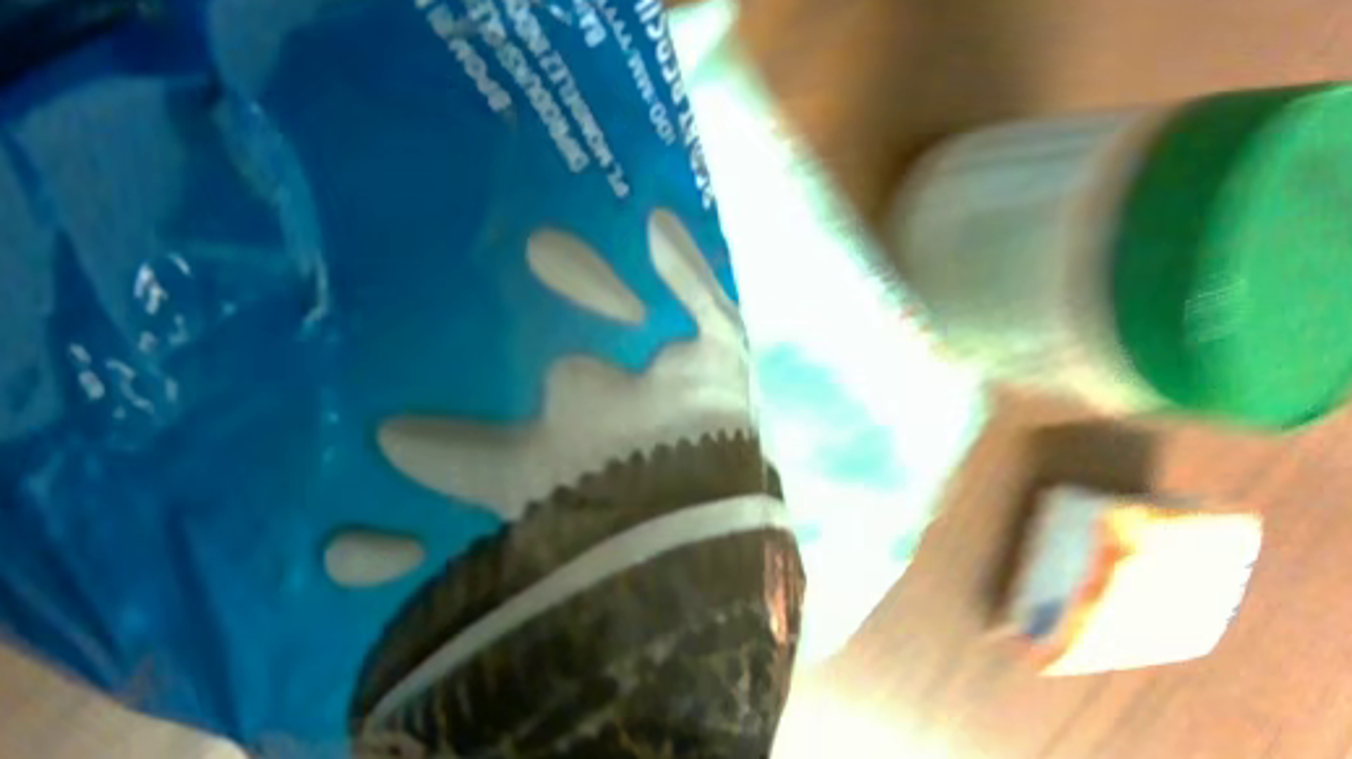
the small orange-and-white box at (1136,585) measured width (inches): 2.8
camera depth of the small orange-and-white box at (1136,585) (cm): 24.1
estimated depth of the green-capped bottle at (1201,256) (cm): 14.2
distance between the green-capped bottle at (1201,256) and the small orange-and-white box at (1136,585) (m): 0.134
